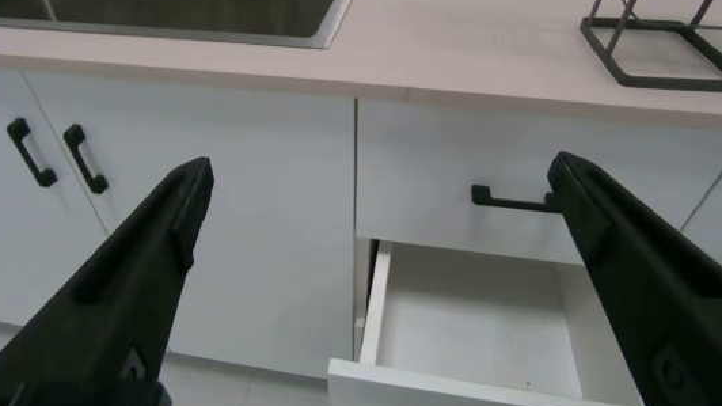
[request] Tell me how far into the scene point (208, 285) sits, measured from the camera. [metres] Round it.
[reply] 0.71 m.
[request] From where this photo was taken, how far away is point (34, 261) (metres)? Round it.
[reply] 0.74 m.
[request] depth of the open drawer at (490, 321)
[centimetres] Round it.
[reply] 69 cm.
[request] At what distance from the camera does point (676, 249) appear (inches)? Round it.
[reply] 4 in.
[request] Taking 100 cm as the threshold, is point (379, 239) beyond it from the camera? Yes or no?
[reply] No.
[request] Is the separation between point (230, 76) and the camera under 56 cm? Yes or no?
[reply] Yes.
